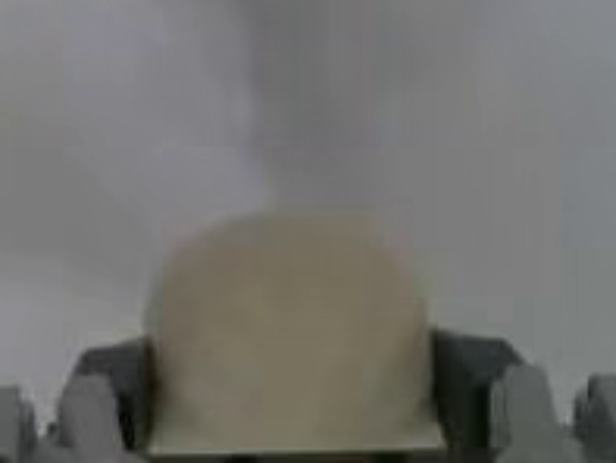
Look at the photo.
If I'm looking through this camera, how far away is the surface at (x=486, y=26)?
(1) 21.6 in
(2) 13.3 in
2
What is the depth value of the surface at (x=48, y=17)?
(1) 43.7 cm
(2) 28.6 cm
2
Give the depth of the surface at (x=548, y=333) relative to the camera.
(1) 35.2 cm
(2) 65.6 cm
1
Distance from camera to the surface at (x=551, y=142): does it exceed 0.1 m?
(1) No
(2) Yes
2
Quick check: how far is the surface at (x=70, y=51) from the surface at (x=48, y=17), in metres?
0.011 m
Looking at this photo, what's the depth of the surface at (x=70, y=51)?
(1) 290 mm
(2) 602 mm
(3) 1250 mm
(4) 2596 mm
1
